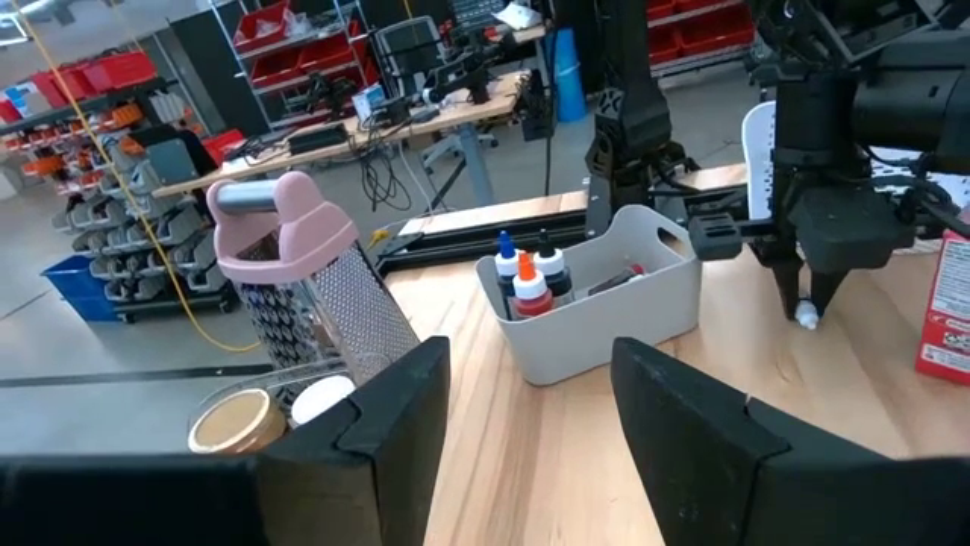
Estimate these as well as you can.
Work out how far left or right the small grey bin near <561, 342> is from the claw.
Right 5.0 centimeters.
Along the approach direction, how far must the gripper still advance to reach the grater near <322, 305>?
24.9 centimeters.
Lateral offset, tool tip to the grater near <322, 305>?
Left 13.9 centimeters.
Fingertips: closer than 16 centimeters to the bottle near <534, 294>? (Y/N)
N.
If we only count the gripper's forward direction, how far is the small grey bin near <561, 342> from the fingertips?
27.6 centimeters.
